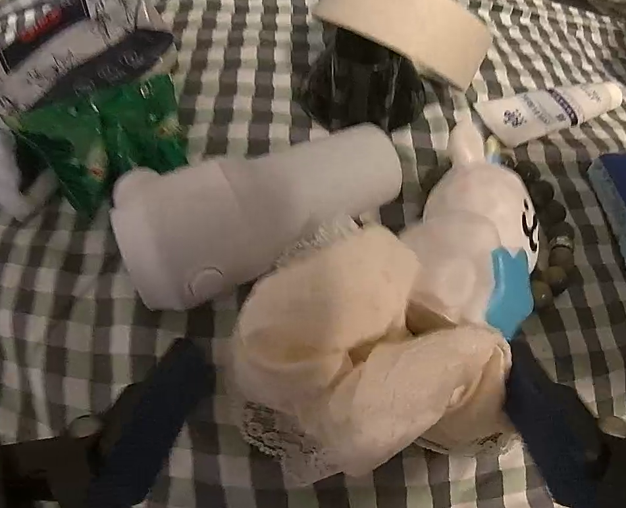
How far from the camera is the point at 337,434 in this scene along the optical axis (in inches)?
3.40

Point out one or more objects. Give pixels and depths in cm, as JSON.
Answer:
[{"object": "blue star", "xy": [511, 296], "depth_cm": 10.0}, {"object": "white bottle", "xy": [245, 211], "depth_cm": 11.5}, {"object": "crumpled cream cloth", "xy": [364, 363], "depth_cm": 9.0}]

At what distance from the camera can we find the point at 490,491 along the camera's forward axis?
4.36 inches

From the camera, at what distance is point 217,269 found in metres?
0.12

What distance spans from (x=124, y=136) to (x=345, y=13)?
101mm

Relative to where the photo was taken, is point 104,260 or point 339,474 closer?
point 339,474

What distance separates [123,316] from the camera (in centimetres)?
13.1

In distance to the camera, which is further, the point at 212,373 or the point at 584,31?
the point at 584,31

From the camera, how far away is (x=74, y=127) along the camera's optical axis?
0.14 meters

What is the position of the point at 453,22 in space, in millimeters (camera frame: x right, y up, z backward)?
(54, 91, -133)

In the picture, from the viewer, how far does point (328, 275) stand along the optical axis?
0.10 metres

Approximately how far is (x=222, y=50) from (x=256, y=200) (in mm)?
135

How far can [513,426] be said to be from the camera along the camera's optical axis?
0.09 meters

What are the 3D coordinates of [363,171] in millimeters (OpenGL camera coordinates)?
(17, 28, -137)

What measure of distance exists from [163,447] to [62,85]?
0.525 feet

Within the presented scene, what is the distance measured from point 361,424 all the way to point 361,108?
12.4cm

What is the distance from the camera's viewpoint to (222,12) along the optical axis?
0.722 feet

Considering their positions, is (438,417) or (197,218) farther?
(197,218)
